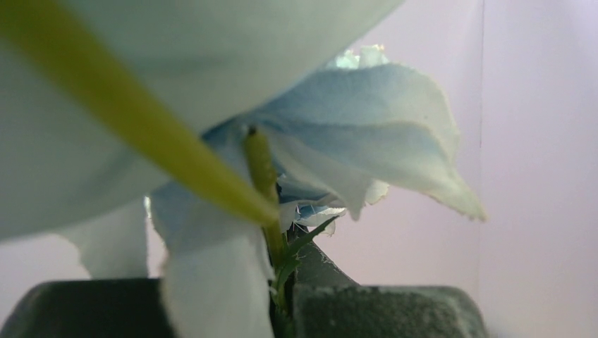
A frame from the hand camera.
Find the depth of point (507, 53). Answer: 0.670 m.
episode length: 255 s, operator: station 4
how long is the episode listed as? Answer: 255 seconds
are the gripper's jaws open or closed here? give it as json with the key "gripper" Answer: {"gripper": "open"}
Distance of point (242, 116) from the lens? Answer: 0.074 m.
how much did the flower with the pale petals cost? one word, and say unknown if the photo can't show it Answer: unknown
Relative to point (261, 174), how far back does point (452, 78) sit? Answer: 0.608 m.
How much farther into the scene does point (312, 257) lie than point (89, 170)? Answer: 0.029 m.
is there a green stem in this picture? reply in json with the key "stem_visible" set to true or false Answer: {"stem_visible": true}
